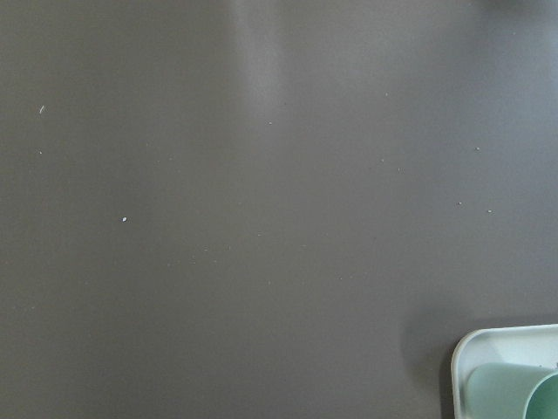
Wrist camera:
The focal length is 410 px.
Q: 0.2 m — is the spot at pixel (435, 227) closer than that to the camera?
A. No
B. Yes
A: A
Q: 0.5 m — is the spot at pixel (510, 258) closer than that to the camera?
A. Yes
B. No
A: A
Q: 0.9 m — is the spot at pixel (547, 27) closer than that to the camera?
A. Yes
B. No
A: A
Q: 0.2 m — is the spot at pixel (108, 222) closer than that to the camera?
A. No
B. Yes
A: A
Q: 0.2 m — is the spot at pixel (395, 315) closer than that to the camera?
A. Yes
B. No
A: B
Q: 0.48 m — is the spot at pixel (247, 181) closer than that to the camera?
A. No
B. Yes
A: B
